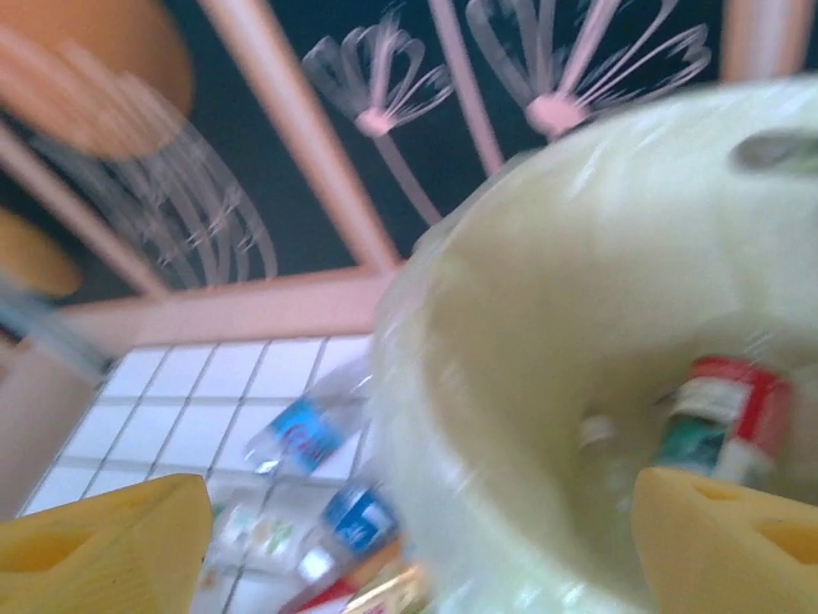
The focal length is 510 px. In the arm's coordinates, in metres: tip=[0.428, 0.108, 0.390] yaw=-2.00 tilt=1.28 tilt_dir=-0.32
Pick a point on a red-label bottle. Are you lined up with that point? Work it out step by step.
Red-label bottle: at (729, 407)
Spot straight below the gripper: below the picture
Gap right in the picture ≈ 0.126 m
Gap up in the picture ≈ 0.142 m
Picture right, in the arm's axes = (cos(yaw), sin(yaw)) = (cos(-2.00), sin(-2.00)) = (-0.416, -0.909)
Picture up, in the arm's axes = (-sin(yaw), cos(yaw)) = (0.909, -0.416)
Move = gap right * picture right + gap up * picture up = 0.126 * (-0.416, -0.909) + 0.142 * (0.909, -0.416) = (0.077, -0.174) m
Goal = tip + move = (0.428, 0.108) + (0.077, -0.174) = (0.505, -0.066) m
Distance to move = sqrt(0.077^2 + (-0.174)^2) = 0.190 m
Lined up (within 0.02 m)? 0.190 >= 0.02, so no
